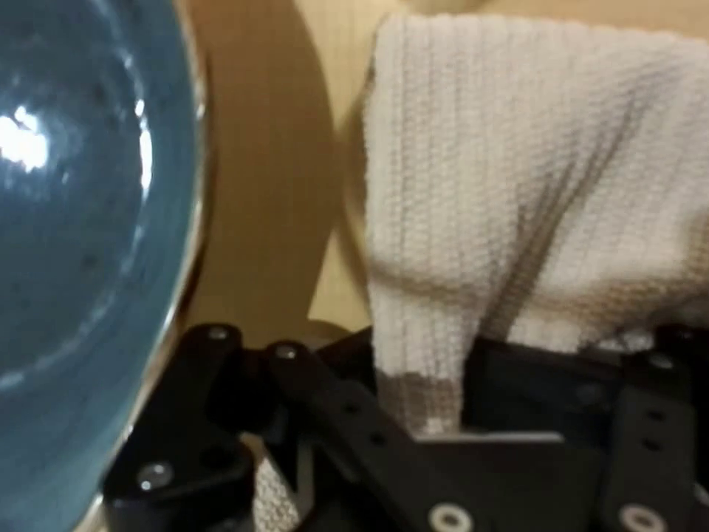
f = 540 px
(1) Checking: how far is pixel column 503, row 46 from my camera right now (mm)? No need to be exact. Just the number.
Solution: 130
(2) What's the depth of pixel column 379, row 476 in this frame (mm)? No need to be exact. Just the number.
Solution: 82
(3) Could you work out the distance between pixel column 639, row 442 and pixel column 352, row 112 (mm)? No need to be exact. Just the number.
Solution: 107
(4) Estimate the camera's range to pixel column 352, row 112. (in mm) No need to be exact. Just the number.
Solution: 153
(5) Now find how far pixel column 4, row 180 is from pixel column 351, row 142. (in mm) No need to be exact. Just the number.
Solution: 104
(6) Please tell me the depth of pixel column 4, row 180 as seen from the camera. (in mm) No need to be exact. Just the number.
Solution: 156
